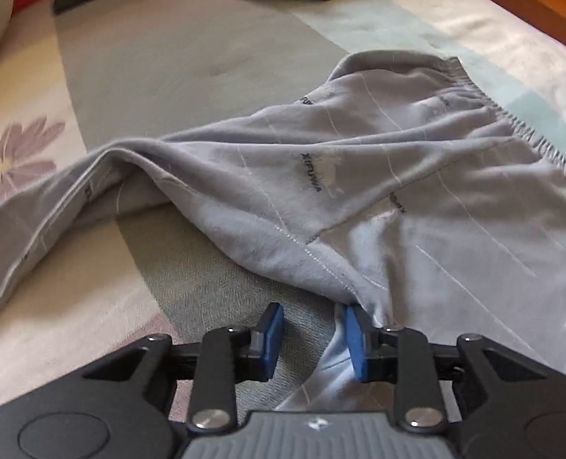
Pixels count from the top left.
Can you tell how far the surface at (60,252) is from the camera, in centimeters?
Maybe 17.7 centimeters.
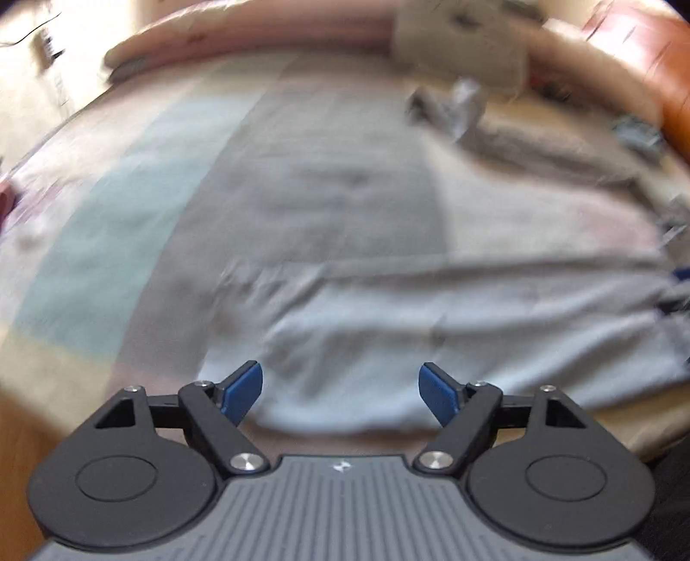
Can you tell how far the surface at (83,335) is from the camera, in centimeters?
Maybe 17.6 centimeters.
